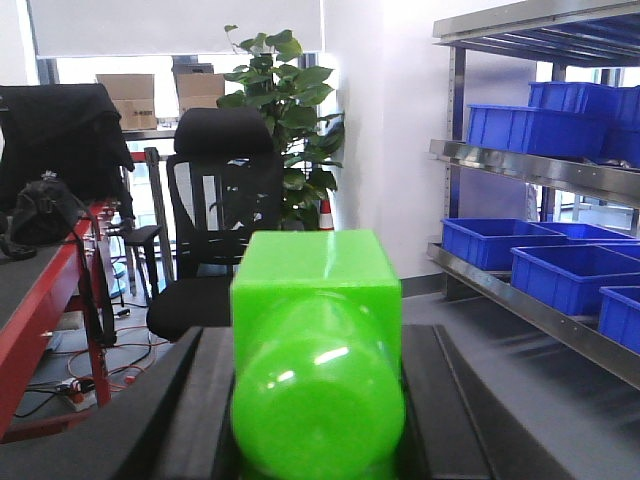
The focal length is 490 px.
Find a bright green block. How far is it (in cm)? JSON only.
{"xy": [317, 351], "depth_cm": 7.6}
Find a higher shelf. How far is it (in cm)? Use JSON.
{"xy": [509, 159], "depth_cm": 182.8}
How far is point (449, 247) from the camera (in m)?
2.311
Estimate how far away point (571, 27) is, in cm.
169.9
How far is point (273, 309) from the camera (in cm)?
8.7
